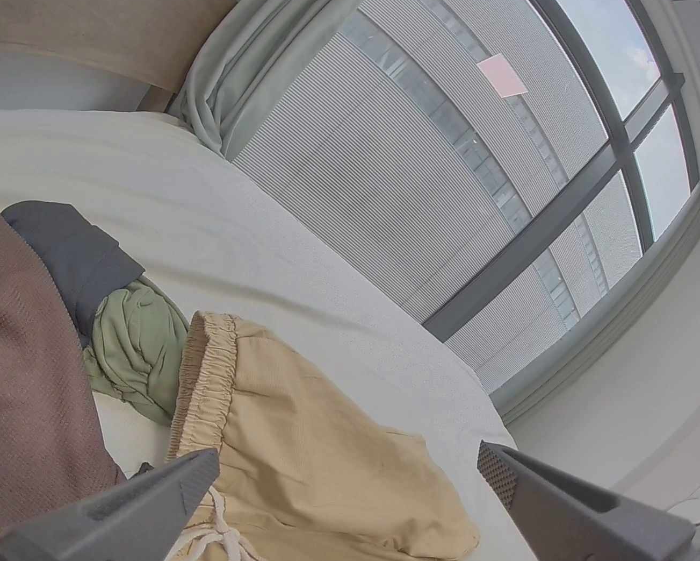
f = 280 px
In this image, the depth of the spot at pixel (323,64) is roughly 94 centimetres.
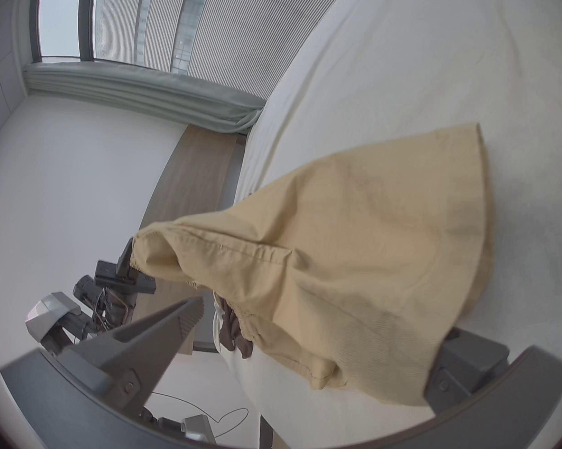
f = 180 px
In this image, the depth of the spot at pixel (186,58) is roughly 80 centimetres.
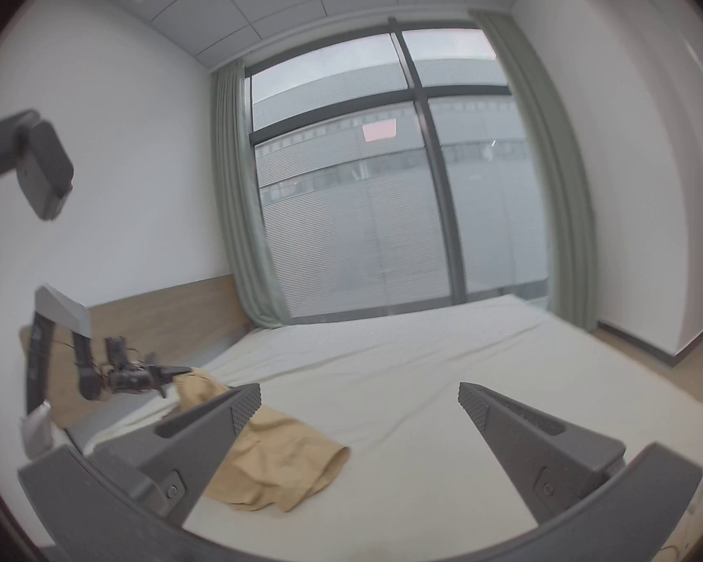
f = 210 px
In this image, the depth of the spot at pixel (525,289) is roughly 126 centimetres.
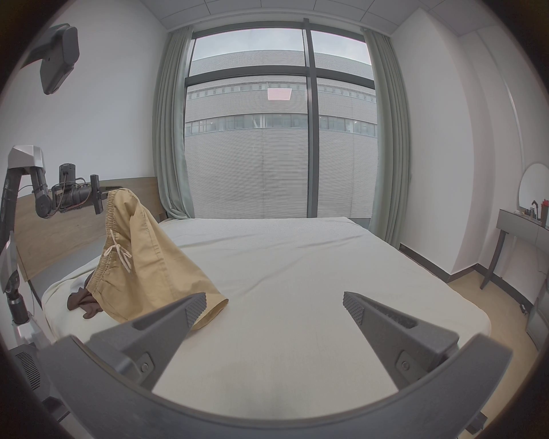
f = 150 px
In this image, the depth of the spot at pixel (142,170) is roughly 113 centimetres.
